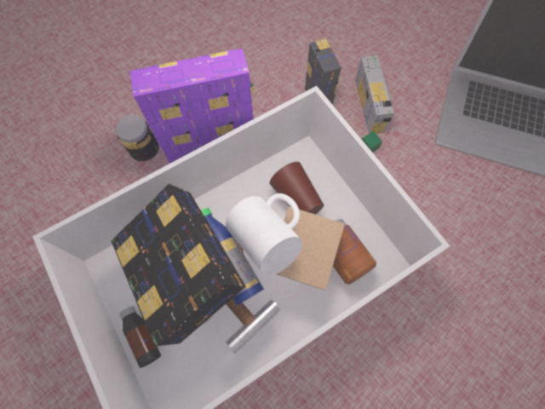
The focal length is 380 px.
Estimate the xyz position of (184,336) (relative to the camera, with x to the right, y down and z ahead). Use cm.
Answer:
(-14.6, 21.7, 62.9)

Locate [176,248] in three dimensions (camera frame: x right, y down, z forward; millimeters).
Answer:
(-157, 72, 622)

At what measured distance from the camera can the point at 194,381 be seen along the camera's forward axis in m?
0.726

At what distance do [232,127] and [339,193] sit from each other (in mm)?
287

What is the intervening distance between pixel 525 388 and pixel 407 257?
0.316 meters

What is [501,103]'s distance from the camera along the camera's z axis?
948 millimetres

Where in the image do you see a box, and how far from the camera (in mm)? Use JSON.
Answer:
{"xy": [323, 69], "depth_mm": 809}

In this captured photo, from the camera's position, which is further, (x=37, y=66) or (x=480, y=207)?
(x=37, y=66)

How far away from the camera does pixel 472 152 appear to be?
0.898 m

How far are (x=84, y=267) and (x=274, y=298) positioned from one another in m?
0.401

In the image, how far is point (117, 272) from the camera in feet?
2.645

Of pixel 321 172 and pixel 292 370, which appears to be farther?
pixel 321 172

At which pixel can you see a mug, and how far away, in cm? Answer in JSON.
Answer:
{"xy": [265, 233], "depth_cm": 60.9}

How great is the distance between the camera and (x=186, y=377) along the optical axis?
28.67 inches

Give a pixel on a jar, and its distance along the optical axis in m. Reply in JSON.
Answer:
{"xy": [352, 256], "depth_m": 0.737}

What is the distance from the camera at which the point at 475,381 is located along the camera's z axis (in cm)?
72.4

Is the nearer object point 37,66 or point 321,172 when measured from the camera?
point 321,172

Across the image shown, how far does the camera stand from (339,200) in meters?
0.864

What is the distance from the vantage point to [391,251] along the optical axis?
0.818 meters

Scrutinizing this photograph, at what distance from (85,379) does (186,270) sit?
0.348 meters
